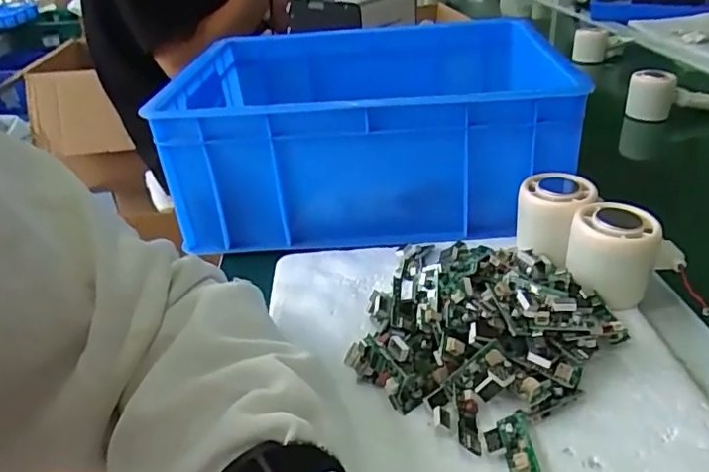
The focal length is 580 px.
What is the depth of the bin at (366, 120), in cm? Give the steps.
Endpoints: (147, 120), (595, 86)
Actual span ≈ 43.2 cm
Span in pixels = sqrt((595 - 147)^2 + (120 - 86)^2) = 449 px
Depth = focal length * actual span / span in pixels = 580 * 43.2 / 449 = 55.8 cm
